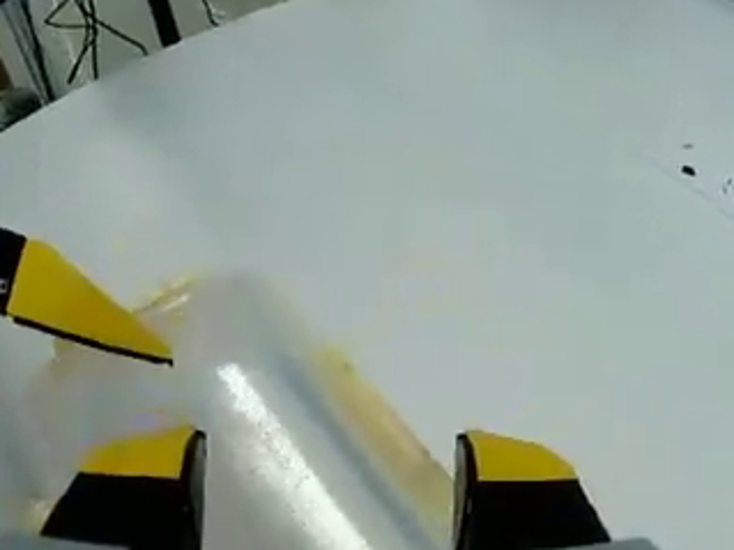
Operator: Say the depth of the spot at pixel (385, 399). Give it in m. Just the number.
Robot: 0.223
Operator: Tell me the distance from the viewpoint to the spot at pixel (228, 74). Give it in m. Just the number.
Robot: 0.422
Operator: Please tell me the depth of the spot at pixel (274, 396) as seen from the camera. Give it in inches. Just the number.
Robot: 8.9
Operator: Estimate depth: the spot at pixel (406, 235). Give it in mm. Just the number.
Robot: 283
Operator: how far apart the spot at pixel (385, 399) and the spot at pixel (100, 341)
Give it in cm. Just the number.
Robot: 14.5
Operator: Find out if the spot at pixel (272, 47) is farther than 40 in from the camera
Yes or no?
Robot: no
